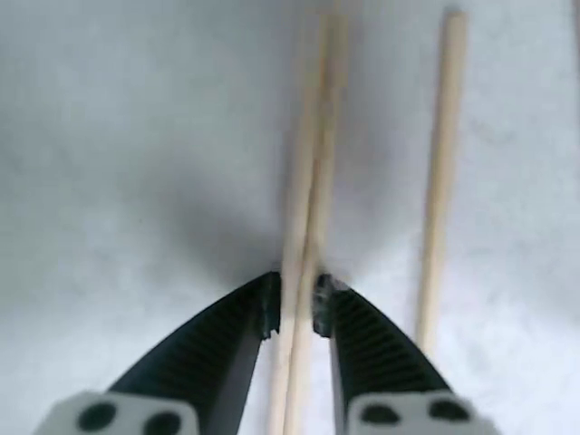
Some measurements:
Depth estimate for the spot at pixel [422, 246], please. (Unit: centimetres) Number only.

14.0

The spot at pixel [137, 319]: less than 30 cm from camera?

yep

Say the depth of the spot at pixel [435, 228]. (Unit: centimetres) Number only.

13.8

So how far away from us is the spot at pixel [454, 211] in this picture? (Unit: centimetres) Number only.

13.6

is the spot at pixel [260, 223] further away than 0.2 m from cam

nope

